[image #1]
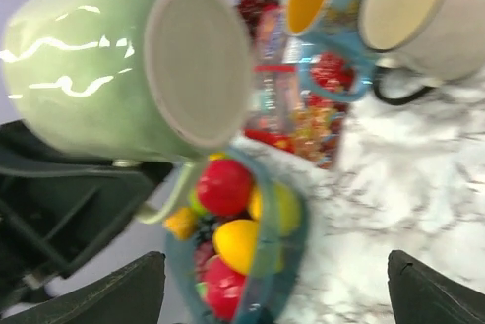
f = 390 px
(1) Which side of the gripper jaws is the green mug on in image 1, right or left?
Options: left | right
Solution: left
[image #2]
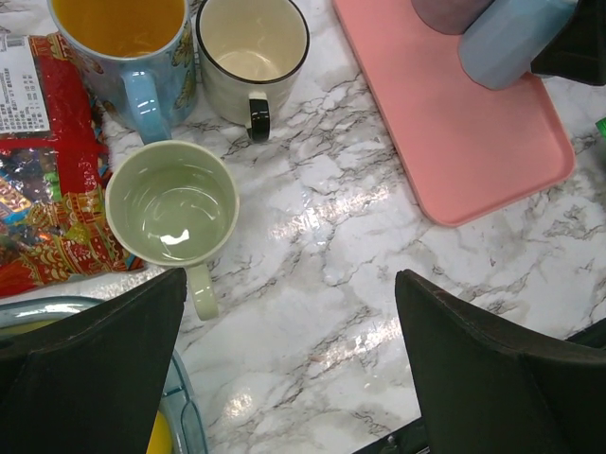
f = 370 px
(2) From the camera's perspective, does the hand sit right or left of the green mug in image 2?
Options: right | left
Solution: right
